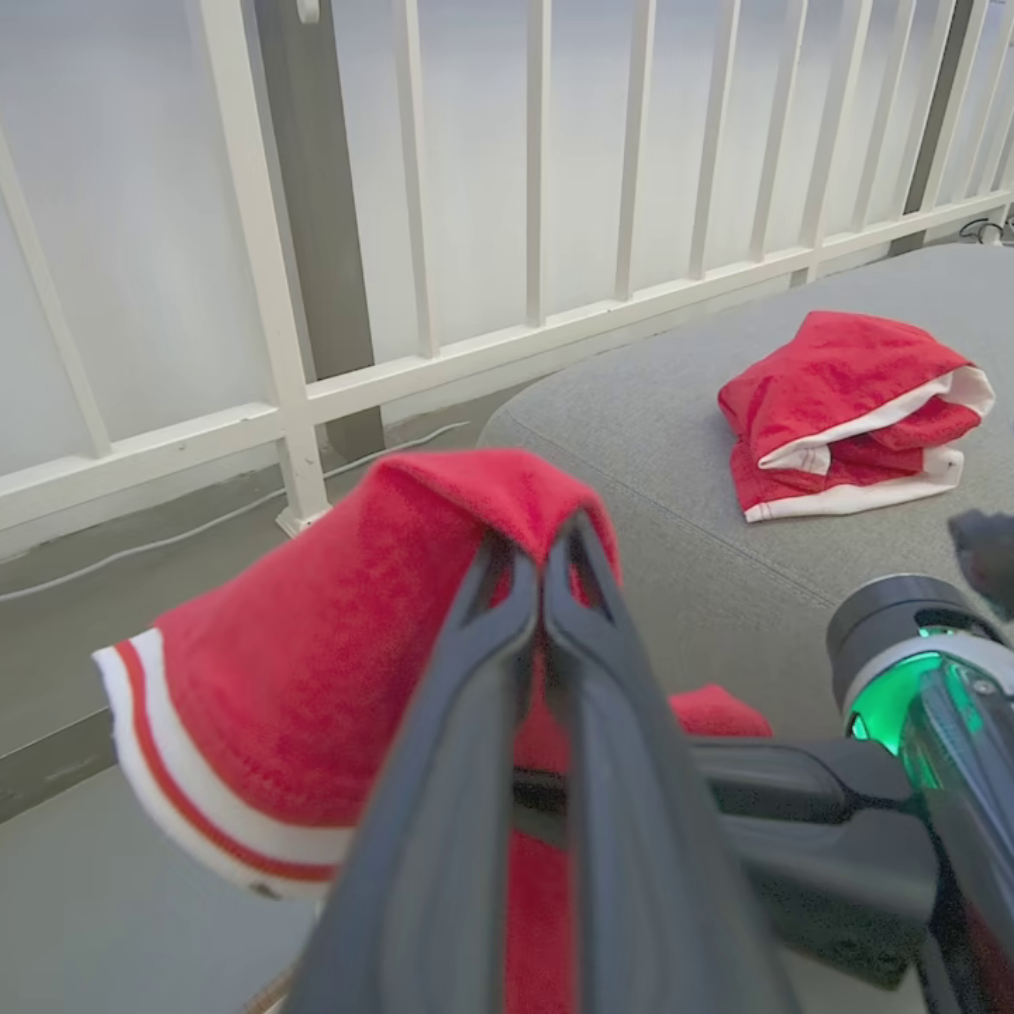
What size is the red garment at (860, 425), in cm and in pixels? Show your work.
Real size ≈ 14.4 cm
Edge pixels: (841, 313), (875, 507)
Size in the image = √((875 − 841)² + (507 − 313)²) = 197 px
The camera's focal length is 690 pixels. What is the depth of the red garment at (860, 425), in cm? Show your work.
Distance = focal length × real size / size in the image = 690 × 14.4 / 197 = 50.4 cm
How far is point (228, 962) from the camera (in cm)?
53.7
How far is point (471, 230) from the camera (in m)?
1.147
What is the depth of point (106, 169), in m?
0.798
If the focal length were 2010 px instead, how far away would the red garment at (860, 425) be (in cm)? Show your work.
Distance = focal length × real size / size in the image = 2010 × 14.4 / 197 = 146.9 cm
